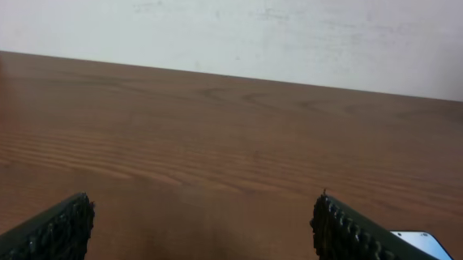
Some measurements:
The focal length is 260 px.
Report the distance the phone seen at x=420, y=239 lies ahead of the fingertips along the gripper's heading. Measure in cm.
12.2 centimeters

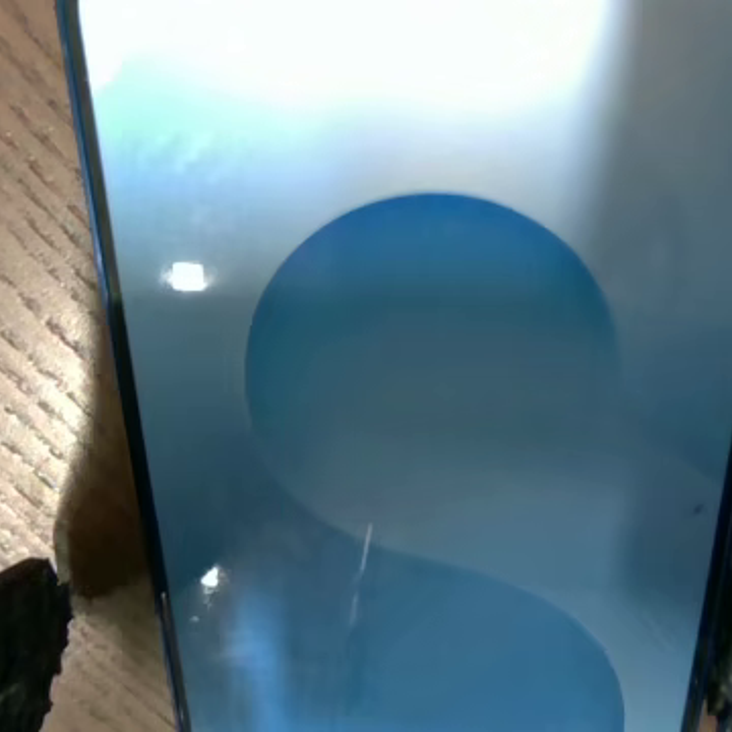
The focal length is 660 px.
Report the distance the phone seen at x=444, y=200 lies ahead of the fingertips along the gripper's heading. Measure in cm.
0.7 centimeters

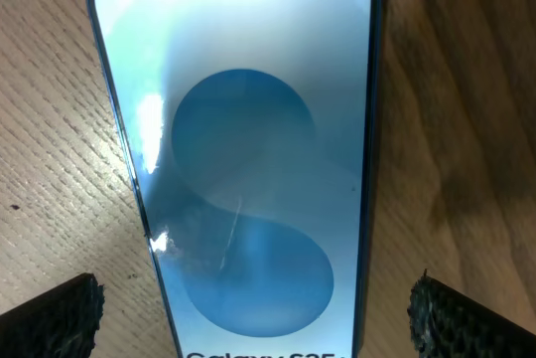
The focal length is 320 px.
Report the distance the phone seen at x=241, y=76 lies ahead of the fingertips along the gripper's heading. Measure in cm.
2.4 centimeters

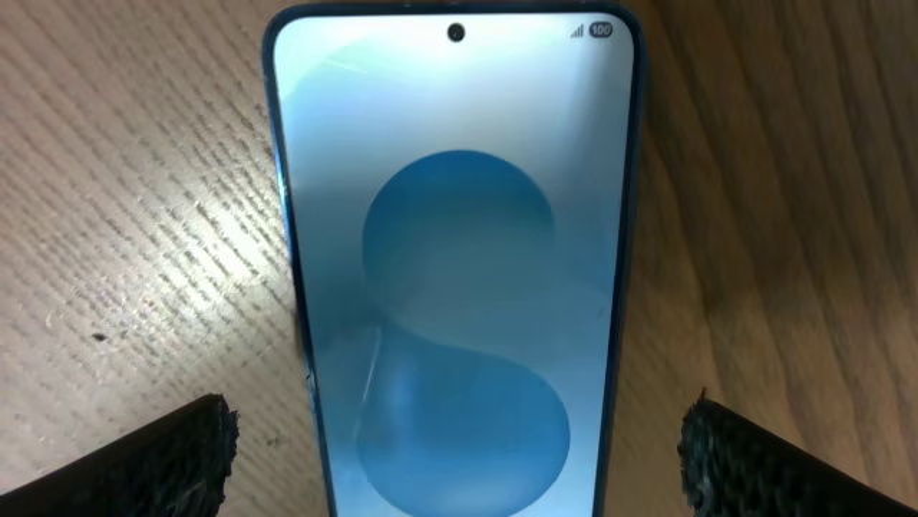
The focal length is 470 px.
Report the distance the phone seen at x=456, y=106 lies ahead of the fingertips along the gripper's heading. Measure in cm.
2.9 centimeters

